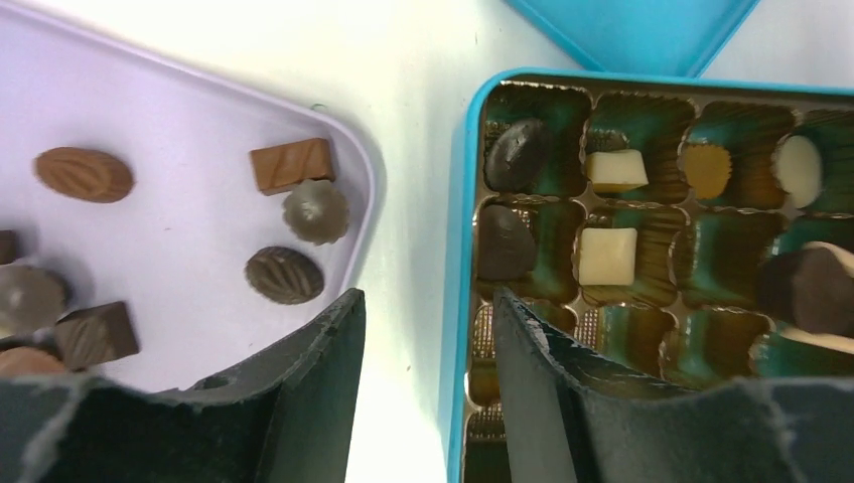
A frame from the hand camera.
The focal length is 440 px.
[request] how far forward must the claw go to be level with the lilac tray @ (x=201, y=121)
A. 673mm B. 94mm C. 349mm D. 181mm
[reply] B.
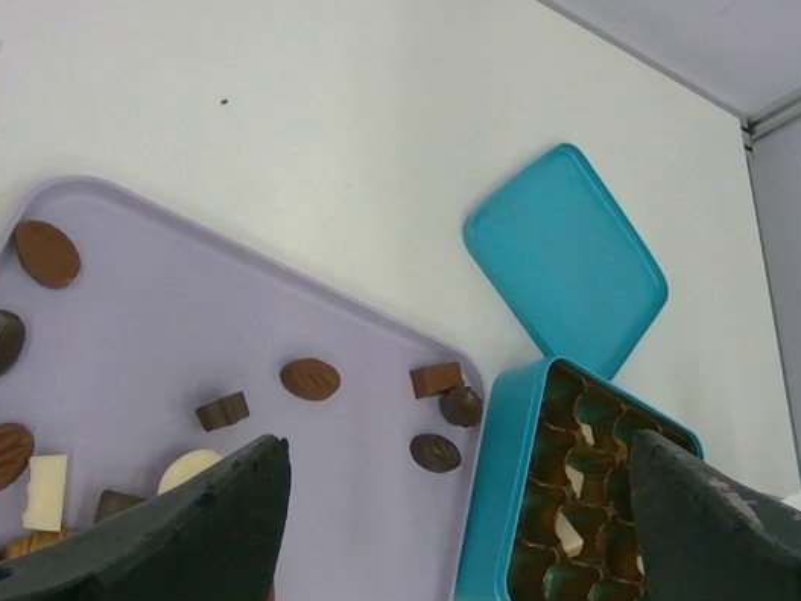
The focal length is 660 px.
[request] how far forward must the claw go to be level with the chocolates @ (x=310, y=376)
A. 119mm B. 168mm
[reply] B.
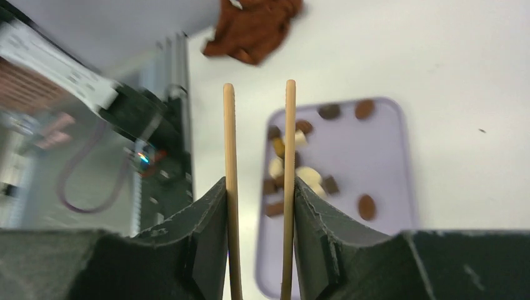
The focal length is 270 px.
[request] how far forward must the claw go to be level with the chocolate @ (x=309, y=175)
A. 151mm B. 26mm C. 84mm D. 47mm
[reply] A.
